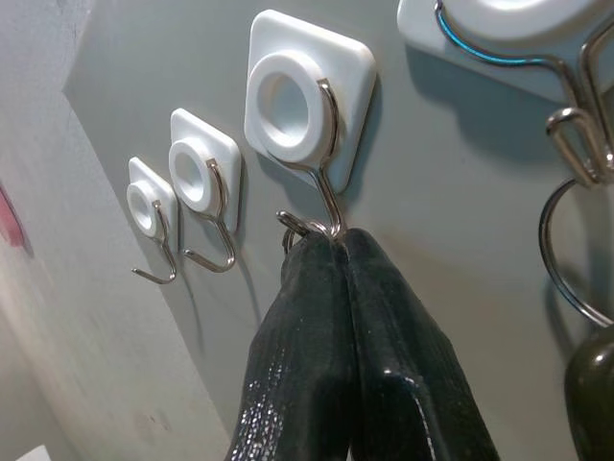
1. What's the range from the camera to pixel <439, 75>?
85 mm
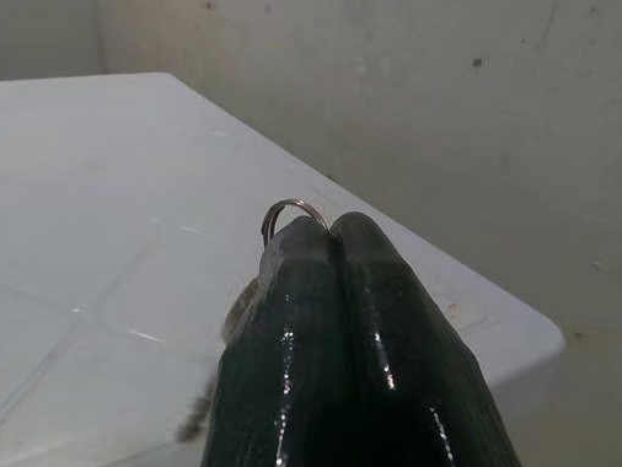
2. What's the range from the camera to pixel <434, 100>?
520 mm
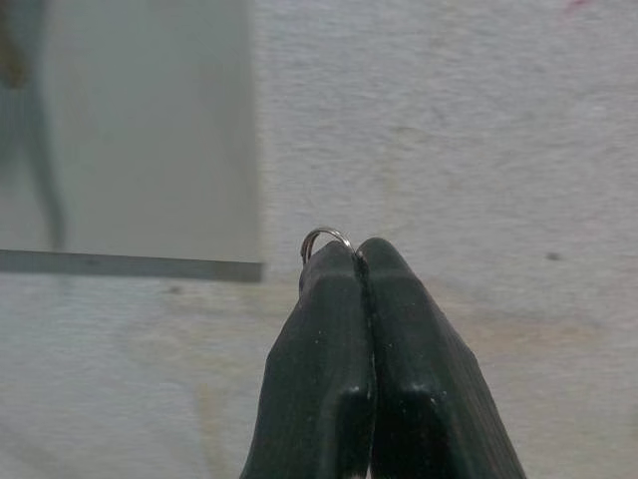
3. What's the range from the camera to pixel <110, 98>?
132 mm
